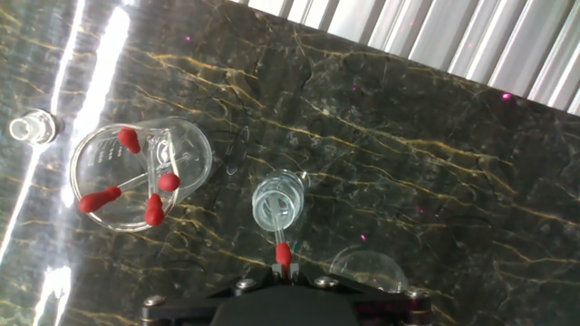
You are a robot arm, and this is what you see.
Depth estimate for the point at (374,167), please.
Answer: ~40.3 centimeters.
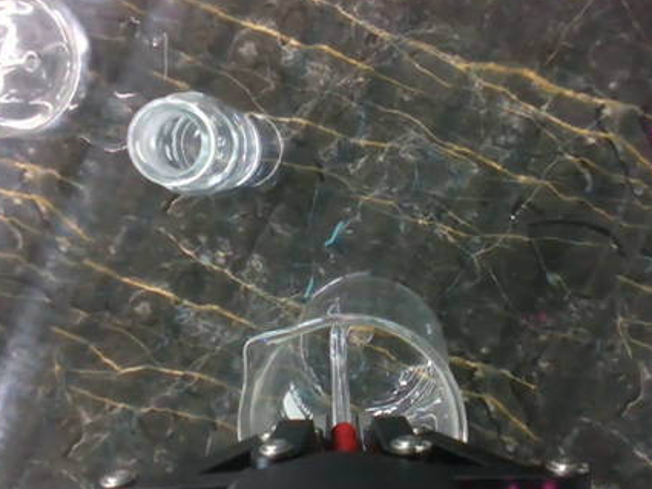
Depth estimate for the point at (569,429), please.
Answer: ~35.8 centimeters.
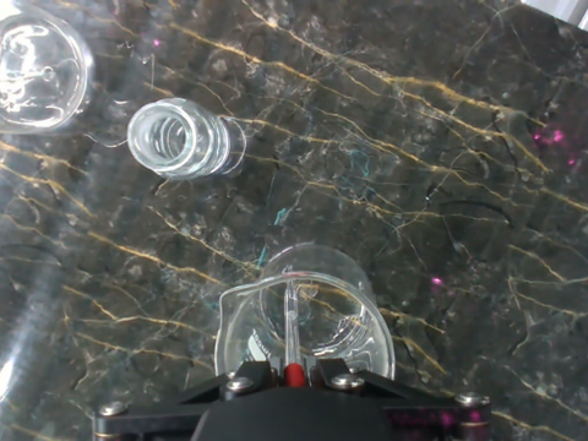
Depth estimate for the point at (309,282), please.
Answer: ~36.8 centimeters.
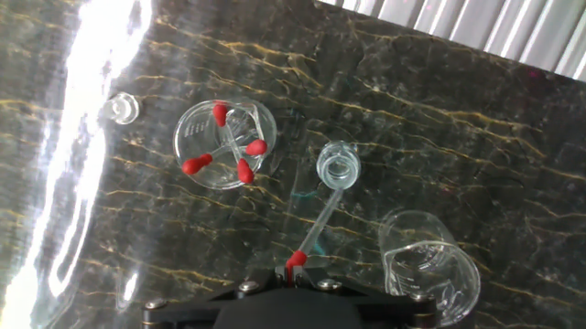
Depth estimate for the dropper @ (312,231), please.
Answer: ~50.1 centimeters.
